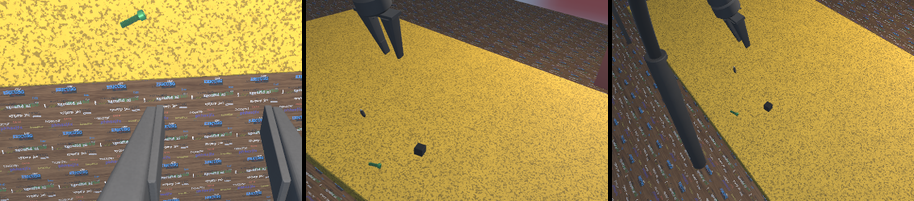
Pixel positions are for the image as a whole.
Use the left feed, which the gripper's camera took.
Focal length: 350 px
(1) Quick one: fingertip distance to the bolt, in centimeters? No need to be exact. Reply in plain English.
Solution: The gap from the gripper tips to the bolt is around 30 centimetres.
